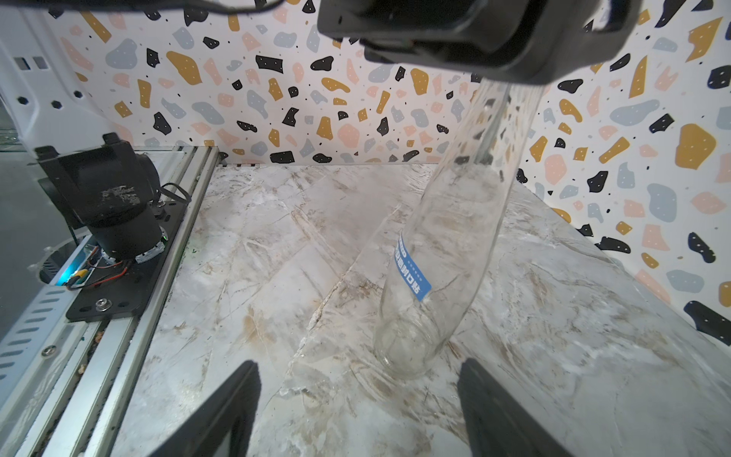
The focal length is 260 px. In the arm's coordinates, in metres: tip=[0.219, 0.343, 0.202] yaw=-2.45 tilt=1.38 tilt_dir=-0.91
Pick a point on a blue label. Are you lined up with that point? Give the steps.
Blue label: pixel (417, 283)
Going straight down, the gripper lands: below the image
Gap right in the image ≈ 0.047 m
Gap up in the image ≈ 0.083 m
Image right, in the arm's axes = (cos(yaw), sin(yaw)) = (cos(-2.45), sin(-2.45)) = (-0.770, -0.638)
Image up, in the arm's axes = (-sin(yaw), cos(yaw)) = (0.638, -0.770)
Move = gap right × image right + gap up × image up = 0.047 × (-0.770, -0.638) + 0.083 × (0.638, -0.770) = (0.017, -0.094) m
New position = tip + move = (0.219, 0.343) + (0.017, -0.094) = (0.236, 0.249) m
Length of the move = √(0.017² + (-0.094)²) = 0.096 m
Lined up (within 0.02 m)? 0.096 ≥ 0.02, so no
